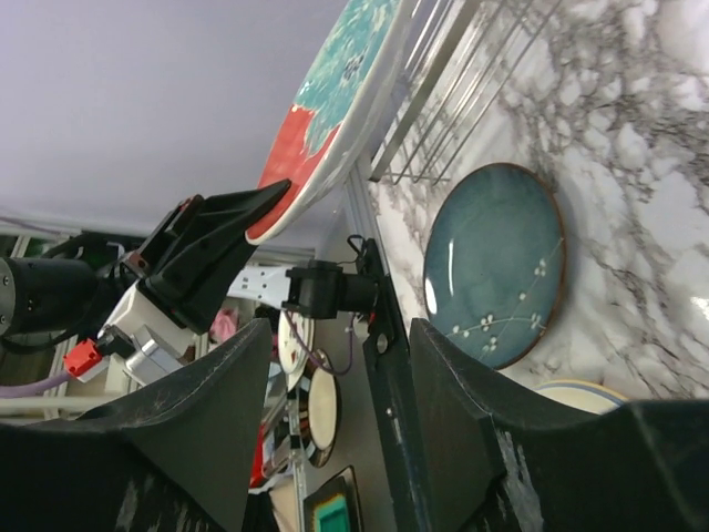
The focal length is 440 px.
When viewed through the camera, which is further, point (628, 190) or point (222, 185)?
point (222, 185)

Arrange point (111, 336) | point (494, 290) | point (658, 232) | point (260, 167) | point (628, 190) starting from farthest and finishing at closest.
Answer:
point (260, 167), point (494, 290), point (628, 190), point (658, 232), point (111, 336)

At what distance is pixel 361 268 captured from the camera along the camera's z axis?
756 millimetres

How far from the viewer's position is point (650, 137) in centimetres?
32.5

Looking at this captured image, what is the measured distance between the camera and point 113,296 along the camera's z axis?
350mm

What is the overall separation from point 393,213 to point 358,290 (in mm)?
137

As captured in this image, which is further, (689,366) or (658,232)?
(658,232)

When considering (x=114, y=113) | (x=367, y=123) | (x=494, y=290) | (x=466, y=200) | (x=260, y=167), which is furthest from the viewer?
(x=260, y=167)

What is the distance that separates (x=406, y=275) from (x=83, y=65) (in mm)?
569

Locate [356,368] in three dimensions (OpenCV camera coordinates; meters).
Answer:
(-0.002, 0.174, 0.759)

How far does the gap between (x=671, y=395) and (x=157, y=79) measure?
750 millimetres

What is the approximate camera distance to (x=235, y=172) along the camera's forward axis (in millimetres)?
836

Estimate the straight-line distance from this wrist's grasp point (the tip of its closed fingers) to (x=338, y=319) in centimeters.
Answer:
70.3

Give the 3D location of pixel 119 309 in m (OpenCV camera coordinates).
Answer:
(-0.164, 0.028, 0.296)

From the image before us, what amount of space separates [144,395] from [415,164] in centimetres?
60.5

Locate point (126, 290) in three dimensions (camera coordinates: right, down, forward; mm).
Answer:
(-179, 18, 336)

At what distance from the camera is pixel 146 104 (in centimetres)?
70.0

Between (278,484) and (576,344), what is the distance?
41.89 inches

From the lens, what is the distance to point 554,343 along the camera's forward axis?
38.5cm

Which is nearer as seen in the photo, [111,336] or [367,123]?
[367,123]

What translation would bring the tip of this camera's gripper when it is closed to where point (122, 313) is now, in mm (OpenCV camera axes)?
(-154, 11, 145)

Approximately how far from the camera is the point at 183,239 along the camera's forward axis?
1.074ft

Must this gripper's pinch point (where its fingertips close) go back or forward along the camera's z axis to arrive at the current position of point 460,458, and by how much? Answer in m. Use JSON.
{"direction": "back", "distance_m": 0.072}

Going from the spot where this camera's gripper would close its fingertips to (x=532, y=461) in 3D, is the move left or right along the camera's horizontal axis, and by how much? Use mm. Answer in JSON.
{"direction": "right", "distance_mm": 26}

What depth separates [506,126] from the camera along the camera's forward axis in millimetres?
472

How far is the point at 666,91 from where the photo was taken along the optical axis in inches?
12.48

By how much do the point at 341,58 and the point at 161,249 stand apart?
207 mm
